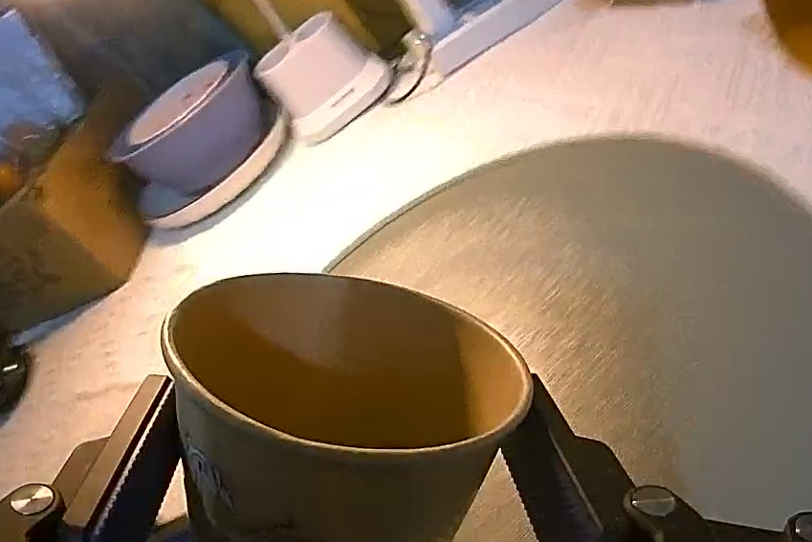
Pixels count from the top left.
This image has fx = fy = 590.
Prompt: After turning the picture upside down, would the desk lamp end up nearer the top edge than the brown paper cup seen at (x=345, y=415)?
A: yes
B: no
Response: B

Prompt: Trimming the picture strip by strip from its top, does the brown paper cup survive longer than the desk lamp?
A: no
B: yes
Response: B

